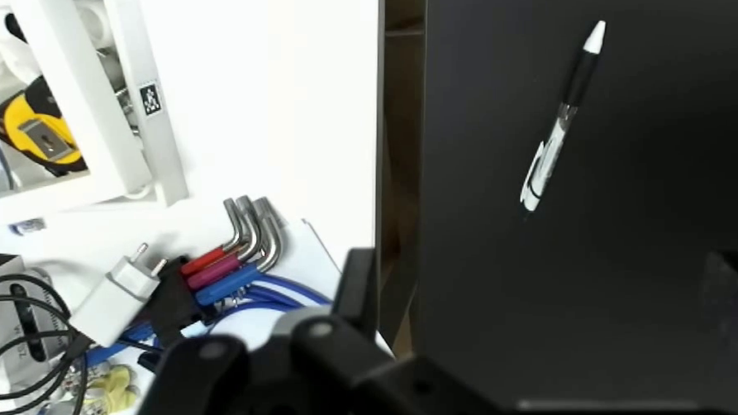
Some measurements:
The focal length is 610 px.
Question: depth of the slim white-and-black plastic-looking pen seen at (566, 113)
In centimeters, please.
Answer: 38.0

Question: Let me check the distance from the slim white-and-black plastic-looking pen seen at (566, 113) to the point at (506, 64). In centimeters, please.
Answer: 5.0

Question: So how far away from us is the point at (111, 261) in this picture (centimeters)?
Answer: 55.5

